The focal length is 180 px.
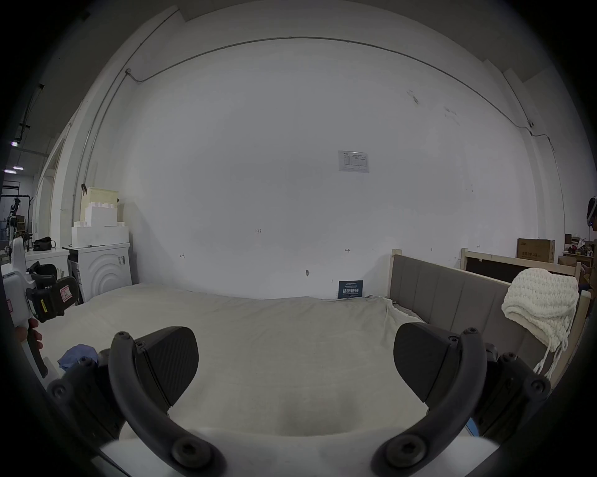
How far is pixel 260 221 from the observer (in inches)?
46.72

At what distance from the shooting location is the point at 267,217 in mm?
1185

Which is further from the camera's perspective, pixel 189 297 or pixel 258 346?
pixel 189 297

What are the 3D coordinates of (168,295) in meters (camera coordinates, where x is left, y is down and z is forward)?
(0.911, 0.395, 0.982)

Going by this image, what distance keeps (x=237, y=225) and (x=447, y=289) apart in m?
1.262

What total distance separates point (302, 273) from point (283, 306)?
268 mm

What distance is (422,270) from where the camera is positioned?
2.404ft

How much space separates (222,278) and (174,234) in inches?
21.78

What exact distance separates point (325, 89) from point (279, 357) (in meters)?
1.832

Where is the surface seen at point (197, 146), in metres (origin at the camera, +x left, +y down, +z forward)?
(0.832, -0.766, 1.173)

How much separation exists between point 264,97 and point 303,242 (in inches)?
49.09

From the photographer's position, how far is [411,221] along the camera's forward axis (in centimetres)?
116.5

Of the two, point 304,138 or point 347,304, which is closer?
point 347,304

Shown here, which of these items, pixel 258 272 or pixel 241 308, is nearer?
pixel 241 308

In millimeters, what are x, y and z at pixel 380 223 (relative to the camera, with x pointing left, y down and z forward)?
(-583, -109, 1174)

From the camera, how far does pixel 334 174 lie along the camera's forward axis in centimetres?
117.0

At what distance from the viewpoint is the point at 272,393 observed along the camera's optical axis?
14.55 inches

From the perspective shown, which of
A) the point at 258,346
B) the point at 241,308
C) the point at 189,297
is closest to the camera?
the point at 258,346

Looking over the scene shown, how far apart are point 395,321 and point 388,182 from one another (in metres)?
0.957

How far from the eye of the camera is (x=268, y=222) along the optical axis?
1.186 meters

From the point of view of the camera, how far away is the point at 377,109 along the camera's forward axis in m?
1.139

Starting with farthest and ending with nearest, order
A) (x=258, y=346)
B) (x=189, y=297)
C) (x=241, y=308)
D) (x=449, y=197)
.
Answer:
(x=449, y=197)
(x=189, y=297)
(x=241, y=308)
(x=258, y=346)

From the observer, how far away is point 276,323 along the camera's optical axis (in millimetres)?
802
